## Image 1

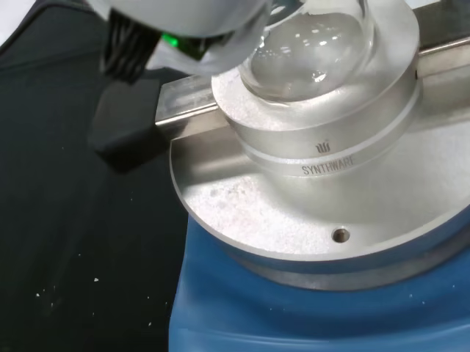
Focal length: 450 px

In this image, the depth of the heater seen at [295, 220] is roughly 162 millimeters.
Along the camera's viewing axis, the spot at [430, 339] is 152 millimeters out.
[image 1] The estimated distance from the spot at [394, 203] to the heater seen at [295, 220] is 34 millimeters.
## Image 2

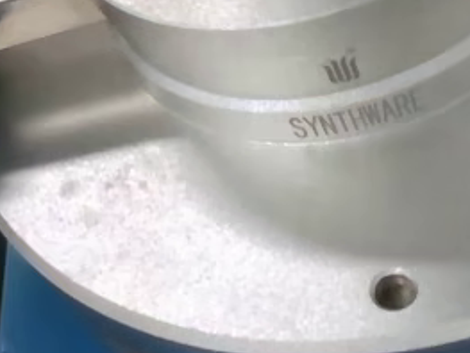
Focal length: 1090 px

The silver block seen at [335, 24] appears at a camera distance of 148 millimeters.
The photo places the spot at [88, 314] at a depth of 172 millimeters.
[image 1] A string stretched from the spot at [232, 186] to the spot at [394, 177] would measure 62 millimeters.
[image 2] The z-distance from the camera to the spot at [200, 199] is 169 millimeters.
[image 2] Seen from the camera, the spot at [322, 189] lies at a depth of 163 millimeters.
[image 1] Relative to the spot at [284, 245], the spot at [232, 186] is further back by 24 millimeters.
